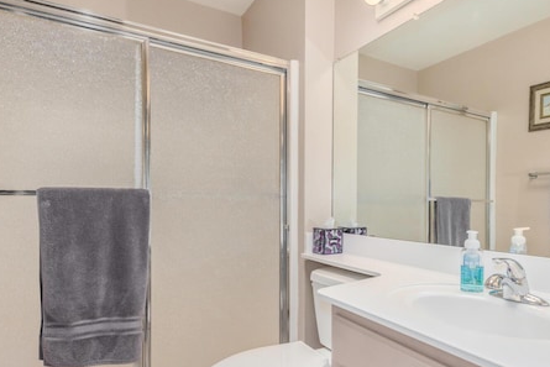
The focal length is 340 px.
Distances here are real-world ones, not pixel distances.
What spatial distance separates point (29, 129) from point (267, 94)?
1.01 meters

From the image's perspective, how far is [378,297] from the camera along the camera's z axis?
85 centimetres

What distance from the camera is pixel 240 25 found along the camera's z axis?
2581 millimetres

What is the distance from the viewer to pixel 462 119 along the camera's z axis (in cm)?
117

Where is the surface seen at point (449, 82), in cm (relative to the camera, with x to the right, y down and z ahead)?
(66, -38, 122)

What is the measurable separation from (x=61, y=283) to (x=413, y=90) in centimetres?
156

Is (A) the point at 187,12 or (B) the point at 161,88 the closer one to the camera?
(B) the point at 161,88

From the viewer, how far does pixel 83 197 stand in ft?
4.51

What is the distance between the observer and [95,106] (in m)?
1.51

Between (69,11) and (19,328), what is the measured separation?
1228 mm

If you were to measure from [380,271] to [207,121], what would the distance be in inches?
41.7

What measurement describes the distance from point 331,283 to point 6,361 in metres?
1.27

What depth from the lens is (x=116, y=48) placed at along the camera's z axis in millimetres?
1547

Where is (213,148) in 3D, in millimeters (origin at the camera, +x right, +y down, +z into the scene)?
(-284, -161, 1694)

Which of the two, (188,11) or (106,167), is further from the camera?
(188,11)

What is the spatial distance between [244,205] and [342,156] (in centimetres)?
58

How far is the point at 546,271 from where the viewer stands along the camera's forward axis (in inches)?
33.7

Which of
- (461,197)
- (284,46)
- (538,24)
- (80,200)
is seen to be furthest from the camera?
(284,46)

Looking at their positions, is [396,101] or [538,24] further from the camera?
[396,101]

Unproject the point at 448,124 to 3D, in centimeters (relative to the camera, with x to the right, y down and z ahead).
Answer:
(66, -23, 122)

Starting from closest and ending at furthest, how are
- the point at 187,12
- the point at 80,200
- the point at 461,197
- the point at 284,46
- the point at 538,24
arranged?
the point at 538,24 → the point at 461,197 → the point at 80,200 → the point at 284,46 → the point at 187,12

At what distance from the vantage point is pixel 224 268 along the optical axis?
66.5 inches

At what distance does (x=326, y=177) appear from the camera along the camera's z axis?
182 cm
